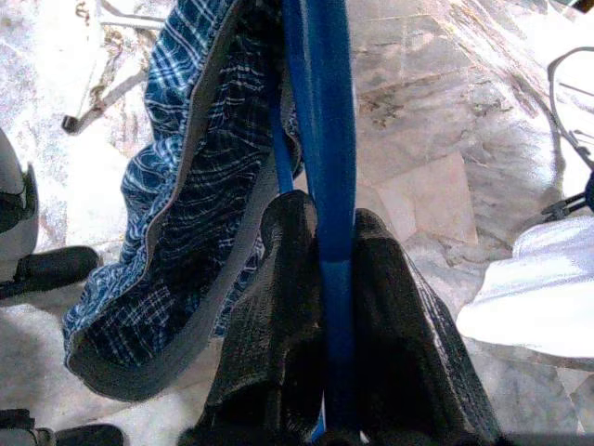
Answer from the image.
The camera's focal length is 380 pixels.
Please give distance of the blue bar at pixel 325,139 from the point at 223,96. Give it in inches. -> 3.9 in
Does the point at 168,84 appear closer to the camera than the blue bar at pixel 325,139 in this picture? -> nope
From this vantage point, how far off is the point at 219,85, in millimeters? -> 145 mm
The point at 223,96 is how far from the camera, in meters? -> 0.150 m
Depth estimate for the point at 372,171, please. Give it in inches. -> 38.9 in
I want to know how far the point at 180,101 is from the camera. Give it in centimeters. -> 13.6 cm
